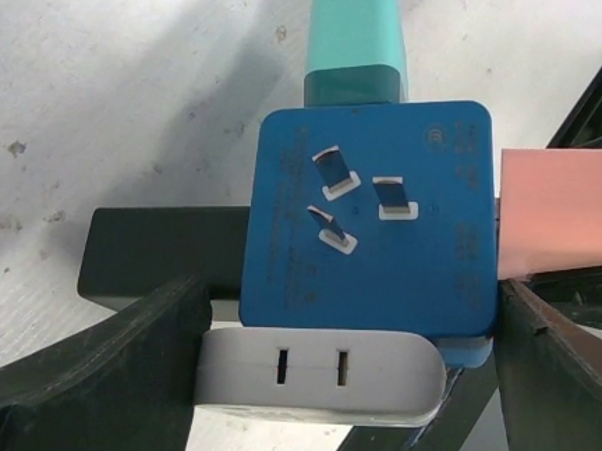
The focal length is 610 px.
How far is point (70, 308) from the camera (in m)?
0.181
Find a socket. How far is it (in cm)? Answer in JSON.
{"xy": [368, 220], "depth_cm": 14.3}
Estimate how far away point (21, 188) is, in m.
0.161
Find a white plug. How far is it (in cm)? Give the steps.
Pixel: (319, 369)
Opposite edges: (196, 372), (447, 381)
Size in pixels = sqrt((447 - 196)**2 + (381 - 372)**2) = 251 px
Real size ~ 5.3 cm
Distance from the camera = focal length * real size / size in pixels = 610 * 5.3 / 251 = 12.9 cm
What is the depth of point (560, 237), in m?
0.141
